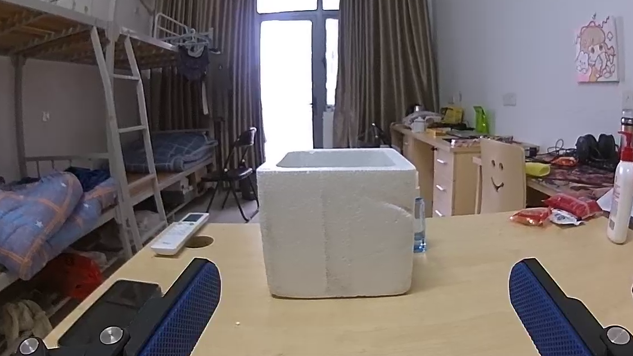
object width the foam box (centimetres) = 17.0
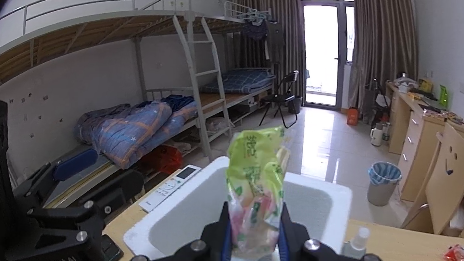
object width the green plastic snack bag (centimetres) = 3.0
